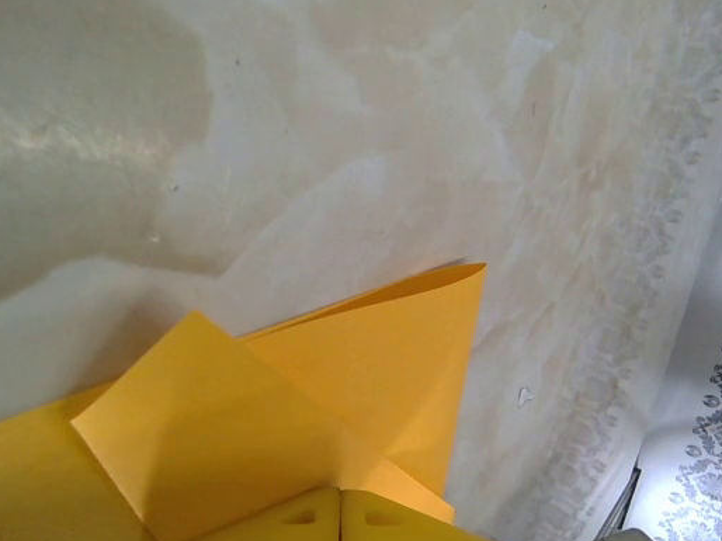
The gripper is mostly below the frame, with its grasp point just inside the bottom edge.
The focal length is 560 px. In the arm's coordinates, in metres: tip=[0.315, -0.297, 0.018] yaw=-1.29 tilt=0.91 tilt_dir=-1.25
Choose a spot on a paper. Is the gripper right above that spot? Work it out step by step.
Paper: pixel (316, 381)
Where the gripper would land: (320, 506)
Offset right in the image ≈ -0.002 m
Offset up in the image ≈ 0.027 m
Image right, in the arm's axes = (cos(yaw), sin(yaw)) = (cos(-1.29), sin(-1.29)) = (0.277, -0.961)
Image up, in the arm's axes = (-sin(yaw), cos(yaw)) = (0.961, 0.277)
Move = offset right × image right + offset up × image up = -0.002 × (0.277, -0.961) + 0.027 × (0.961, 0.277) = (0.025, 0.009) m
Goal = tip + move = (0.315, -0.297) + (0.025, 0.009) = (0.340, -0.288) m
Distance to move = √(0.025² + 0.009²) = 0.027 m
Lined up (within 0.02 m)? 0.027 ≥ 0.02, so no
